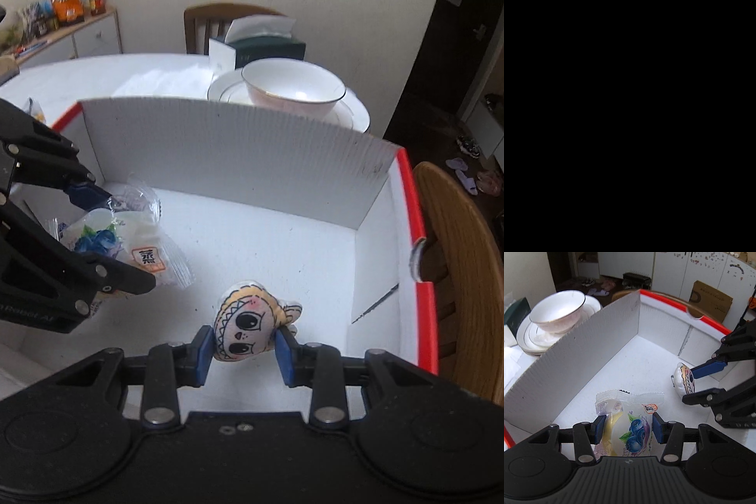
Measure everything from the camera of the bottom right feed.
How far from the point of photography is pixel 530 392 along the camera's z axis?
0.451 ft

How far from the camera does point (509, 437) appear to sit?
92 mm

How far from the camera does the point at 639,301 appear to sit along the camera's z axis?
0.772ft

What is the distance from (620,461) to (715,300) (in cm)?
165.5

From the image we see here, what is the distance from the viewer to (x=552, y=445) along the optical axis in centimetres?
6.6

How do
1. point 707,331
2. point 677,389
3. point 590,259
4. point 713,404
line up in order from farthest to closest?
point 590,259 → point 707,331 → point 677,389 → point 713,404

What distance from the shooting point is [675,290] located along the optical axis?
1.497m

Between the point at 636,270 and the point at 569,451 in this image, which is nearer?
the point at 569,451

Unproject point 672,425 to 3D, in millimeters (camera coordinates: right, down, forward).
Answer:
(32, 36, 102)

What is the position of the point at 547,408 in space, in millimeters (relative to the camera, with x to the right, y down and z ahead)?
(-115, 42, 177)

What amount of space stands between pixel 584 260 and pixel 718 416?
9.622ft

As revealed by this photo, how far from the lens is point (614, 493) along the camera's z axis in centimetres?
3.9

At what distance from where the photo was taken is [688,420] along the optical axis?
0.212m

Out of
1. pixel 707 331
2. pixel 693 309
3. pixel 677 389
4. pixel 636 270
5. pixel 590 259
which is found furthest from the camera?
pixel 590 259

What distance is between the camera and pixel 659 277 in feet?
4.867

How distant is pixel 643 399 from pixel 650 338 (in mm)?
177

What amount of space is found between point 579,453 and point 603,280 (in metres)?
2.663

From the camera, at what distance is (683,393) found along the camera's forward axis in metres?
0.171

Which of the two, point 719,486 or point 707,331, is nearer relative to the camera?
point 719,486

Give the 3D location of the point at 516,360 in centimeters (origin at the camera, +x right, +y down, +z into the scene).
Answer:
(-26.9, -4.4, 26.6)

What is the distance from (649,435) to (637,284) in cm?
206.1

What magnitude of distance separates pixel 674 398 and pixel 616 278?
7.911 feet

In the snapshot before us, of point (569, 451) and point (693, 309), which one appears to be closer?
point (569, 451)
